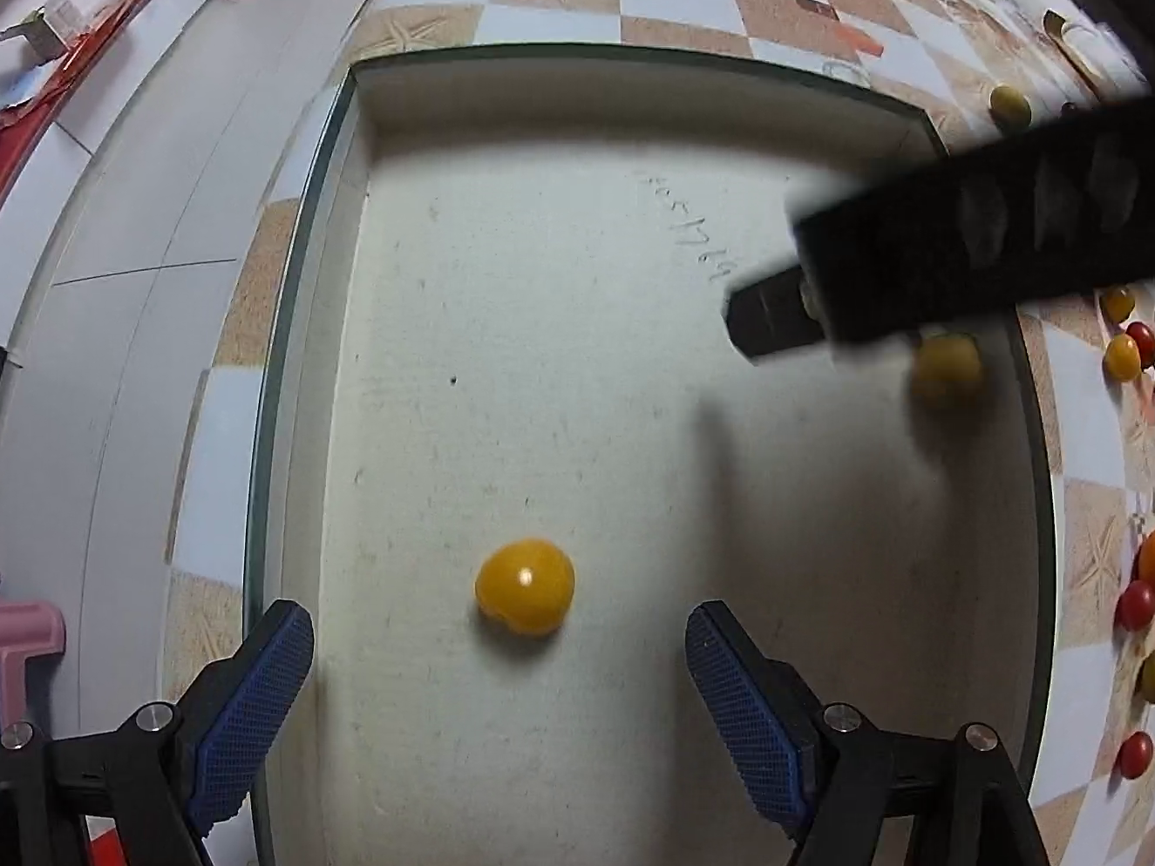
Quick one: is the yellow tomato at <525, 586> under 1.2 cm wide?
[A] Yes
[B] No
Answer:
[B]
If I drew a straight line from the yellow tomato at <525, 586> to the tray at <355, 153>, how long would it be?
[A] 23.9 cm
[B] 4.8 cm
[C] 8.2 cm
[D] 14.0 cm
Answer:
[D]
